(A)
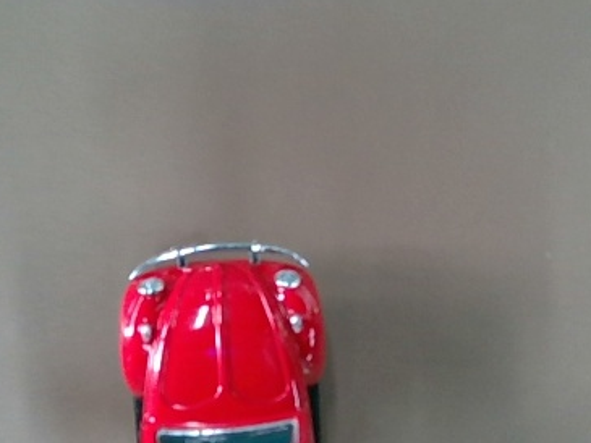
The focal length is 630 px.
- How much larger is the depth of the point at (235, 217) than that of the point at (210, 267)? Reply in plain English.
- Just about 4 centimeters.
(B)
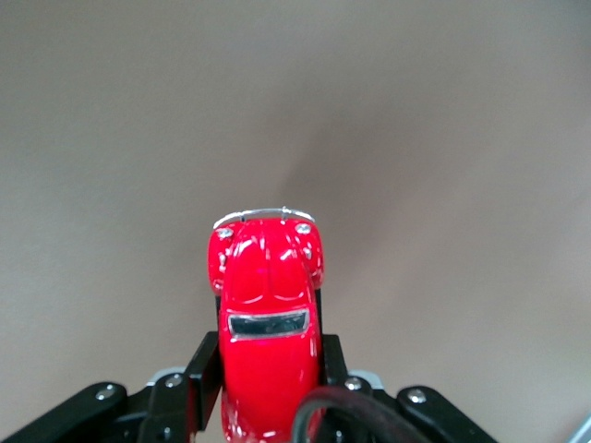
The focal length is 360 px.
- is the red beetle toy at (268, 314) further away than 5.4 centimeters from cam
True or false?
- True
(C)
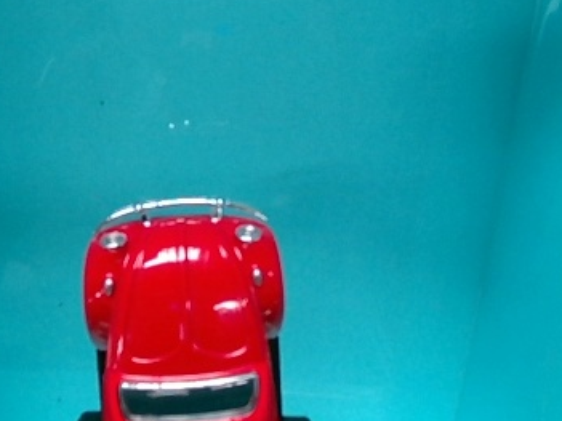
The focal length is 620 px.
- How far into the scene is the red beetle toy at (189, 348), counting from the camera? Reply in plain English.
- Close to 12 centimeters.
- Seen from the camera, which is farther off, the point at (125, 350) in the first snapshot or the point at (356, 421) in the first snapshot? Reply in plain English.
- The point at (356, 421) in the first snapshot is further.
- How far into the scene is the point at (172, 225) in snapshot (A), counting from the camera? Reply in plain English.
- I'd say 18 centimeters.
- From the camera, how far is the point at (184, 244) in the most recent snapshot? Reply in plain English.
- Depth: 14 centimeters.
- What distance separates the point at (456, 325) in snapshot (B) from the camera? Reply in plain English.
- 30 centimeters.
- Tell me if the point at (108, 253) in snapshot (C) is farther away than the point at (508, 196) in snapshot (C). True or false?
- False
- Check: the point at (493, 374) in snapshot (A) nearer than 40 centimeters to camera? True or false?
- True
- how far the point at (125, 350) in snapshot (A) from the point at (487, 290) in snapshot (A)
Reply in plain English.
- About 11 centimeters, straight-line.
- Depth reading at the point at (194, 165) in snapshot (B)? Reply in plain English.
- 23 centimeters or so.
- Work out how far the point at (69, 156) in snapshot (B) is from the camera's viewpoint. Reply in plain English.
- It's 21 centimeters away.
